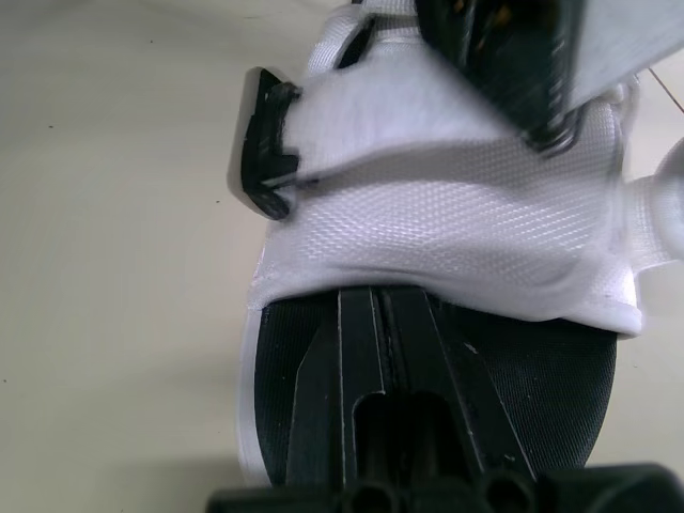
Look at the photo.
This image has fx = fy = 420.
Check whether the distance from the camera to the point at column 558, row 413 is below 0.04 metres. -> Nope.
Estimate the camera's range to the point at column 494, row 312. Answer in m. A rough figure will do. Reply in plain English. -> The photo places the point at column 494, row 312 at a depth of 0.09 metres.
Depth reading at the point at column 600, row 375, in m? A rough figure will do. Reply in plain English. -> From the viewpoint of this photo, the point at column 600, row 375 is 0.10 metres away.
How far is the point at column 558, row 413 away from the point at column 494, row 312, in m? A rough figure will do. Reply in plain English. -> The vector from the point at column 558, row 413 to the point at column 494, row 312 has a length of 0.03 metres.
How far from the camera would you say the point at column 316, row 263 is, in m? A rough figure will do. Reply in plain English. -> Seen from the camera, the point at column 316, row 263 lies at a depth of 0.09 metres.
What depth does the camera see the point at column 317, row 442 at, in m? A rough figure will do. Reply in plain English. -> From where the picture was taken, the point at column 317, row 442 is about 0.06 metres away.
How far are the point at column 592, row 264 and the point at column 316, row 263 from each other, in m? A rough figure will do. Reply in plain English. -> The point at column 316, row 263 lies at a distance from the point at column 592, row 264 of about 0.06 metres.
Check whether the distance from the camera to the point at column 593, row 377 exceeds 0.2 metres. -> Nope.
